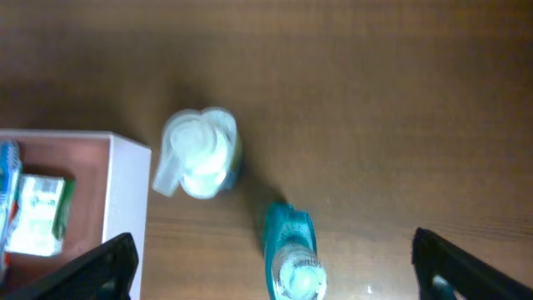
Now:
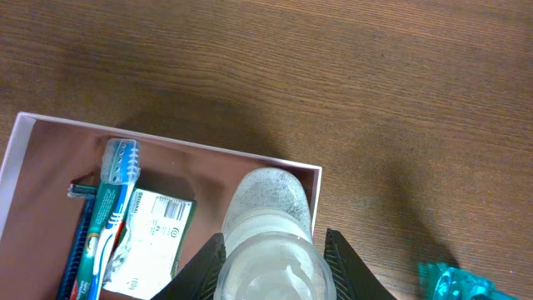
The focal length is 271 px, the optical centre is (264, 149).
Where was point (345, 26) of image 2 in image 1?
[182, 32]
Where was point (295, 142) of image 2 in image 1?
[149, 127]
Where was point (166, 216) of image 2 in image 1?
[43, 191]
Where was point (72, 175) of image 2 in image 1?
out of view
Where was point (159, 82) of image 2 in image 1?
[43, 97]
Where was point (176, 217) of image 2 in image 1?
[51, 191]
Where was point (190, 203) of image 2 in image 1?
[62, 179]
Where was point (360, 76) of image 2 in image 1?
[196, 69]
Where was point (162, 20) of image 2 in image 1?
[41, 51]
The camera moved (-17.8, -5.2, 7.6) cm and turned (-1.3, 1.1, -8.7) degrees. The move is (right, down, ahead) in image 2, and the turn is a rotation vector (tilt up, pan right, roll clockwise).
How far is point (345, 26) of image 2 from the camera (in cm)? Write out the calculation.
Match in image 1: (182, 32)
Lens distortion: small
With the camera's turn undone = (182, 32) rotated by (1.3, -1.1, 8.7) degrees = (195, 12)
Shift in x = 195 − 345 = -150 px
Pixels from centre = 195 − 264 = -69 px
Depth = (focal length × move right − pixels from centre × move ahead) ÷ shift = (271 × (-17.8) − (-69) × 7.6) ÷ (-150) = (-4823.8 − (-524.4)) ÷ (-150) = -4299.4 ÷ (-150) = 28.7 cm
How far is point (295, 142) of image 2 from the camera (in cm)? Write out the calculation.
Match in image 1: (149, 127)
Lens distortion: small
With the camera's turn undone = (149, 127) rotated by (1.3, -1.1, 8.7) degrees = (148, 103)
Shift in x = 148 − 295 = -147 px
Pixels from centre = 148 − 264 = -116 px
Depth = (focal length × move right − pixels from centre × move ahead) ÷ shift = (271 × (-17.8) − (-116) × 7.6) ÷ (-147) = (-4823.8 − (-881.6)) ÷ (-147) = -3942.2 ÷ (-147) = 26.8 cm
